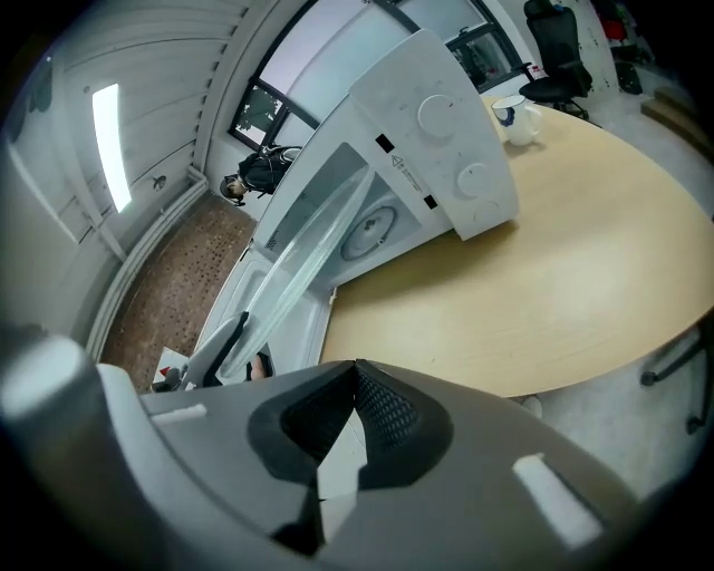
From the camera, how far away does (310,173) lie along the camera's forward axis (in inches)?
7.79

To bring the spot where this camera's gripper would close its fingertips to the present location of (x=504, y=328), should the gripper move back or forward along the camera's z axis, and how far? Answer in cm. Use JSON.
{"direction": "forward", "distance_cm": 4.6}

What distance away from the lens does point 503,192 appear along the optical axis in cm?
14.7

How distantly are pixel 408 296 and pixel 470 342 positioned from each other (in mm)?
126

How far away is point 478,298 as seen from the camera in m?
0.192

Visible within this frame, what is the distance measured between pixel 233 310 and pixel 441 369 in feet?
1.149

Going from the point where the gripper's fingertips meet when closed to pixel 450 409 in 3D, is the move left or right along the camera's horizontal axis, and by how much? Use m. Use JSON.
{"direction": "right", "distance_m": 0.044}

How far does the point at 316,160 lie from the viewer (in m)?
0.182

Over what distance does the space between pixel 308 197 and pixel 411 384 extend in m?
0.552

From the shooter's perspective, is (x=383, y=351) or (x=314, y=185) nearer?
(x=383, y=351)

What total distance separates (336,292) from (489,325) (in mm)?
362

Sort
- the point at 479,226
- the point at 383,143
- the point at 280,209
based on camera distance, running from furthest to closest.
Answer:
the point at 280,209 > the point at 479,226 > the point at 383,143

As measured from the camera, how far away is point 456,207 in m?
0.181

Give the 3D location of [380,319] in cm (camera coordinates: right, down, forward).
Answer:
(4.2, 6.7, 30.4)

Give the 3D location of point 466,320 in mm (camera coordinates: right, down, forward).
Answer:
(139, 48, 191)

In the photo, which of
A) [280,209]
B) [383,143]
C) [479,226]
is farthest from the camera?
[280,209]

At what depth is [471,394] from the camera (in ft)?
0.200

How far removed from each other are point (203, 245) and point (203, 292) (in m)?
0.826

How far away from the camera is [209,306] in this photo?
2185 mm

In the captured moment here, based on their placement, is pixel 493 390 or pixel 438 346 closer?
pixel 493 390

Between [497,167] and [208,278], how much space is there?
11.091ft

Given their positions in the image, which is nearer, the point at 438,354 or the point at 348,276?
the point at 438,354

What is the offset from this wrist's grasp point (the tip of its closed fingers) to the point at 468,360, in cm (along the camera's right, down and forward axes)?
(13.7, 3.9, 6.2)

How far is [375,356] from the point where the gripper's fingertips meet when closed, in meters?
0.186

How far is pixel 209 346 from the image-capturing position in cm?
12.5

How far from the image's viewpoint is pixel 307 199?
19.12 inches

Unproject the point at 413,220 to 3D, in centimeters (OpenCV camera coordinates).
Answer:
(10.0, -11.3, 28.6)
